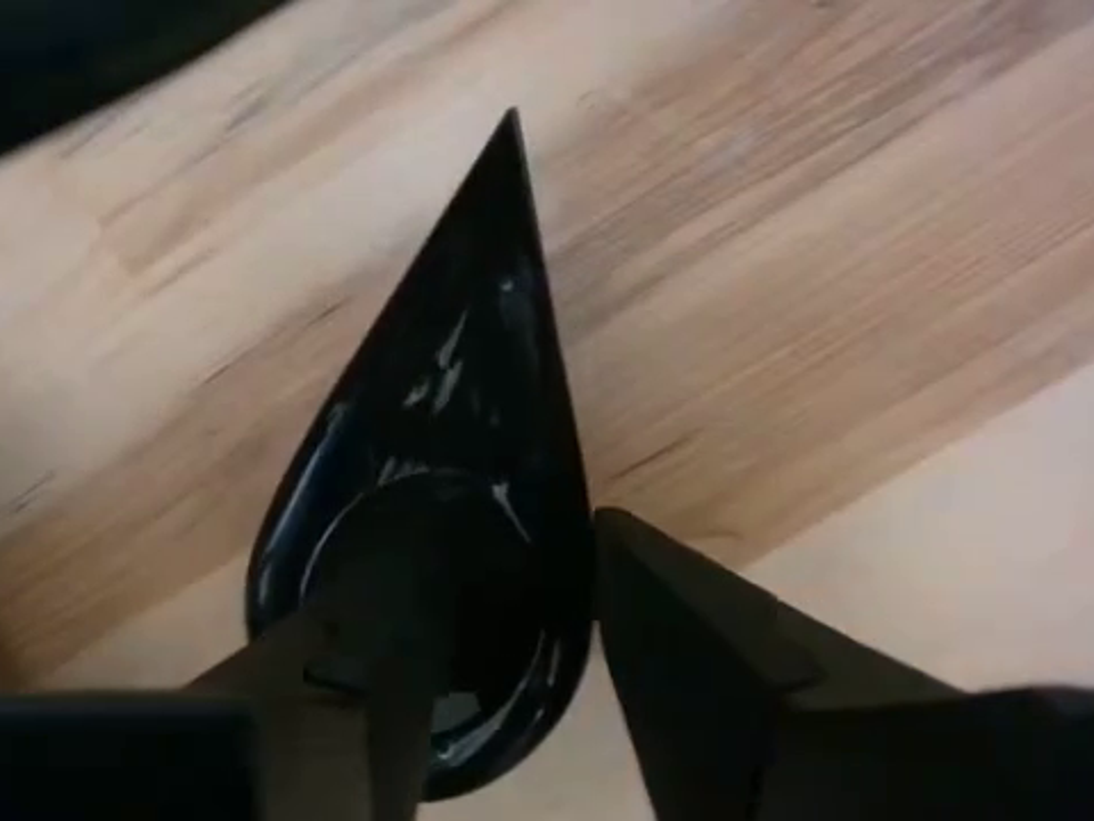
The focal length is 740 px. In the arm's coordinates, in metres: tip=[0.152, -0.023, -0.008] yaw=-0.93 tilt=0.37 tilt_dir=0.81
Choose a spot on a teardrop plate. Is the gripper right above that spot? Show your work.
Teardrop plate: pixel (461, 434)
Going straight down, the gripper lands at: (522, 546)
Gap right in the picture ≈ -0.009 m
Gap up in the picture ≈ 0.017 m
Picture right, in the arm's axes = (cos(yaw), sin(yaw)) = (cos(-0.93), sin(-0.93)) = (0.598, -0.802)
Picture up, in the arm's axes = (-sin(yaw), cos(yaw)) = (0.802, 0.598)
Move = gap right × picture right + gap up × picture up = -0.009 × (0.598, -0.802) + 0.017 × (0.802, 0.598) = (0.008, 0.017) m
Target = tip + move = (0.152, -0.023) + (0.008, 0.017) = (0.160, -0.006) m
Distance to move = √(0.008² + 0.017²) = 0.019 m
Lined up (within 0.02 m)? 0.019 < 0.02, so yes
